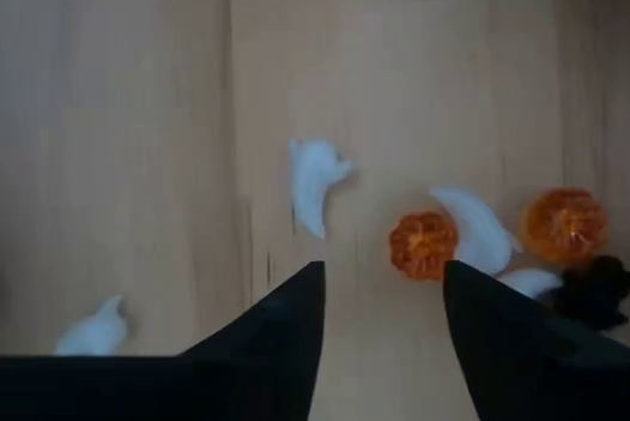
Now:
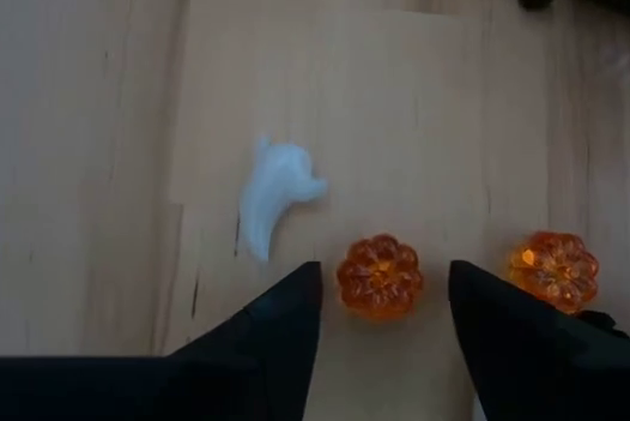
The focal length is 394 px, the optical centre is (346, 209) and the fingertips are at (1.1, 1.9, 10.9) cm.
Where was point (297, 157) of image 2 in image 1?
[323, 149]
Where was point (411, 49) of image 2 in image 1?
[417, 36]
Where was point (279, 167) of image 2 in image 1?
[312, 159]
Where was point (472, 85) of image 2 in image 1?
[479, 58]
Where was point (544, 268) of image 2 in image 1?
[553, 222]
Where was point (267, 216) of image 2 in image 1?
[313, 199]
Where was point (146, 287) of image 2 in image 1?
[234, 267]
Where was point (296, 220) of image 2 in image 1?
[338, 198]
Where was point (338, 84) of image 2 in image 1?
[355, 80]
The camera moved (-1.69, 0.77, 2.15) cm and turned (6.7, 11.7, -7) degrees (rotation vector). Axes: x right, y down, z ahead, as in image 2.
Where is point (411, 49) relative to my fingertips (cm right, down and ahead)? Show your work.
Same point in image 1: (417, 36)
Lens distortion: small
Corrected for the turn = (417, 36) rotated by (-6.7, -11.7, 7) degrees = (351, 96)
Shift in x = 351 - 411 = -60 px
Pixels from centre = 351 - 346 = 5 px
Depth = (focal length * move right - pixels from centre * move ahead) / shift = (394 * (-1.69) - 5 * 2.15) / (-60) = (-665.86 - 10.75) / (-60) = -676.61 / (-60) = 11.3 cm
Right of the camera = (x - centre x) * depth / focal length = (411 - 346) * 11.3 / 394 = 1.9 cm
Down from the camera = (y - centre y) * depth / focal length = (49 - 209) * 11.3 / 394 = -4.6 cm
Offset = (right, down, depth) - fingertips = (1.9, -4.6, 11.3) - (1.1, 1.9, 10.9) = (0.8, -6.5, 0.4) cm
Is that point where the fingertips would close? no
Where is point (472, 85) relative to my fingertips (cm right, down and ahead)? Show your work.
Same point in image 1: (479, 58)
Lens distortion: small
Corrected for the turn = (479, 58) rotated by (-6.7, -11.7, 7) degrees = (404, 126)
Shift in x = 404 - 472 = -68 px
Pixels from centre = 404 - 346 = 58 px
Depth = (focal length * move right - pixels from centre * move ahead) / shift = (394 * (-1.69) - 58 * 2.15) / (-68) = (-665.86 - 124.7) / (-68) = -790.56 / (-68) = 11.6 cm
Right of the camera = (x - centre x) * depth / focal length = (472 - 346) * 11.6 / 394 = 3.7 cm
Down from the camera = (y - centre y) * depth / focal length = (85 - 209) * 11.6 / 394 = -3.7 cm
Offset = (right, down, depth) - fingertips = (3.7, -3.7, 11.6) - (1.1, 1.9, 10.9) = (2.6, -5.6, 0.7) cm
Is that point where the fingertips would close? no
